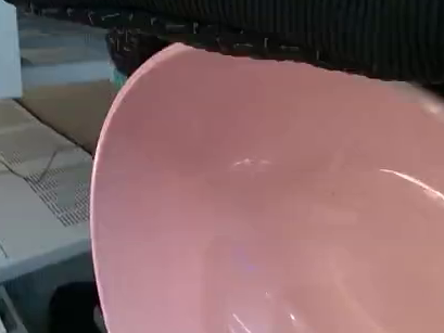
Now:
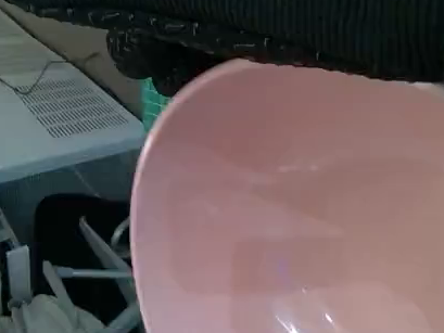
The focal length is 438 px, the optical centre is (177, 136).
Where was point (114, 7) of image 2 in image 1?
on the gripper
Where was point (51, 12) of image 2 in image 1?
on the gripper
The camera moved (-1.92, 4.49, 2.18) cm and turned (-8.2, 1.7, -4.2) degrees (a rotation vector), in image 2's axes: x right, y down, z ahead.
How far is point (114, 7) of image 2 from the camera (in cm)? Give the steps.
In image 1: it moves with the camera, so can't triangulate
Estimated depth: about 6.8 cm
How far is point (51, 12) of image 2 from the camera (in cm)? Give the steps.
In image 1: it moves with the camera, so can't triangulate
Estimated depth: about 7.5 cm
